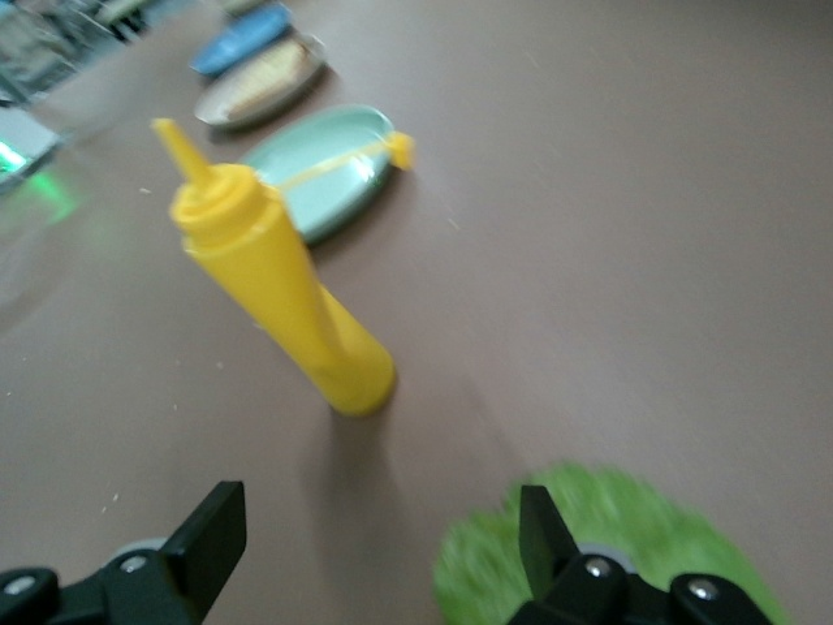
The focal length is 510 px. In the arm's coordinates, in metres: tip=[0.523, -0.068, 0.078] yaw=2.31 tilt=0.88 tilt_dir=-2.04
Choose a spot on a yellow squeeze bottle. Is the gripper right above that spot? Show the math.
Yellow squeeze bottle: at (232, 220)
Where the gripper would land: (450, 543)
Offset right in the image ≈ -0.041 m
Offset up in the image ≈ 0.097 m
Image right, in the arm's axes = (cos(yaw), sin(yaw)) = (cos(2.31), sin(2.31)) = (-0.674, 0.739)
Image up, in the arm's axes = (-sin(yaw), cos(yaw)) = (-0.739, -0.674)
Move = offset right × image right + offset up × image up = -0.041 × (-0.674, 0.739) + 0.097 × (-0.739, -0.674) = (-0.044, -0.096) m
Goal = tip + move = (0.523, -0.068) + (-0.044, -0.096) = (0.479, -0.164) m
Distance to move = √((-0.044)² + (-0.096)²) = 0.106 m
Lined up (within 0.02 m)? 0.106 ≥ 0.02, so no
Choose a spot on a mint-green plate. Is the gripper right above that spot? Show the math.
Mint-green plate: at (336, 201)
Where the gripper would land: (450, 543)
Offset right in the image ≈ -0.096 m
Offset up in the image ≈ 0.300 m
Image right, in the arm's axes = (cos(yaw), sin(yaw)) = (cos(2.31), sin(2.31)) = (-0.674, 0.739)
Image up, in the arm's axes = (-sin(yaw), cos(yaw)) = (-0.739, -0.674)
Move = offset right × image right + offset up × image up = -0.096 × (-0.674, 0.739) + 0.300 × (-0.739, -0.674) = (-0.157, -0.273) m
Goal = tip + move = (0.523, -0.068) + (-0.157, -0.273) = (0.366, -0.341) m
Distance to move = √((-0.157)² + (-0.273)²) = 0.315 m
Lined up (within 0.02 m)? 0.315 ≥ 0.02, so no
